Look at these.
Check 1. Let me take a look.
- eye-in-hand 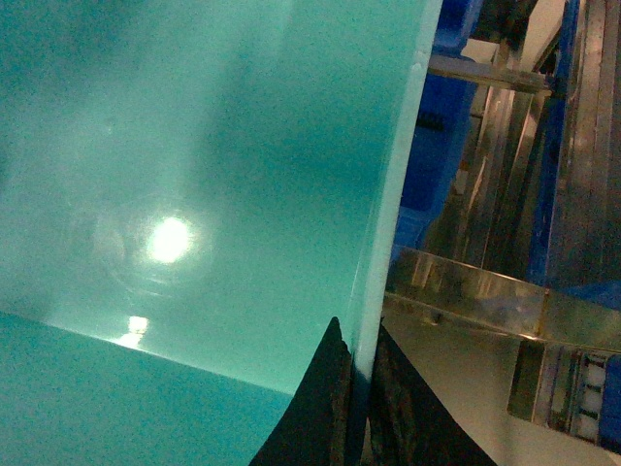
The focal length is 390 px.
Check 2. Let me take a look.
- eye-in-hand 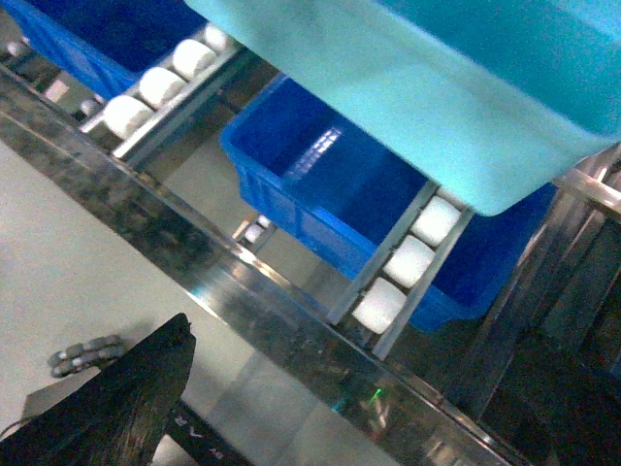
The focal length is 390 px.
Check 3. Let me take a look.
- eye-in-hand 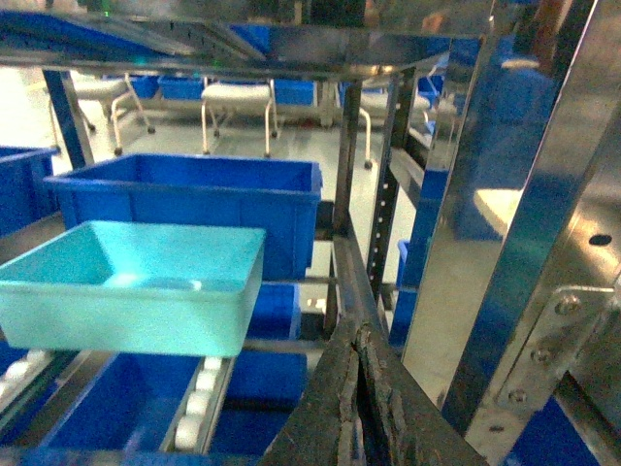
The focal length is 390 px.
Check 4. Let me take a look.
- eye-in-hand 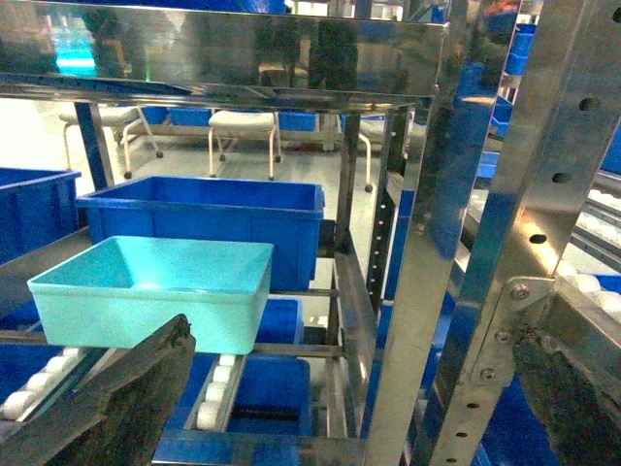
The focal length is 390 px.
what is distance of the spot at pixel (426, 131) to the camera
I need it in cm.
23.0
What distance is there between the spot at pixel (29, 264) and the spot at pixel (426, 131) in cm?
85.6
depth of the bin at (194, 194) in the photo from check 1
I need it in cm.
19.2
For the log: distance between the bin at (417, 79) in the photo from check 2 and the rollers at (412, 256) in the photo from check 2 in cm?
10.9
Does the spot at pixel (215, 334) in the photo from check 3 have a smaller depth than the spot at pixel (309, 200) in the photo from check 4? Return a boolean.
True
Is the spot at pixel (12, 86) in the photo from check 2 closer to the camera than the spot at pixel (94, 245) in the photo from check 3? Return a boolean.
True
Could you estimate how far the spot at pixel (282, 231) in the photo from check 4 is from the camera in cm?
78.4
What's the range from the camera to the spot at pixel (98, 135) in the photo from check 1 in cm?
20.2
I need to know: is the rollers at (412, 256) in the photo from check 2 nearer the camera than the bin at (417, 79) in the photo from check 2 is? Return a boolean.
False
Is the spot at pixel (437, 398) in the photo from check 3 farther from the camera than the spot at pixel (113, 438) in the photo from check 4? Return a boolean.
True
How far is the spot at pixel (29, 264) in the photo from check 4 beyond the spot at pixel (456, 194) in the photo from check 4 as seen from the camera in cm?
53.0
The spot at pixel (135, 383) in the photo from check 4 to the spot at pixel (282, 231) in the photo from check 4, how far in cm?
71.4
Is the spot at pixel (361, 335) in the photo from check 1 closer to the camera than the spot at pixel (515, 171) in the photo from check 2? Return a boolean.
True
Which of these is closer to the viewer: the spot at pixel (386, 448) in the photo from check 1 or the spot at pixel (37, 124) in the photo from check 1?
spot at pixel (386, 448) in the photo from check 1
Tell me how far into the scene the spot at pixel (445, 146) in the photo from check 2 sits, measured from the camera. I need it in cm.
24.1
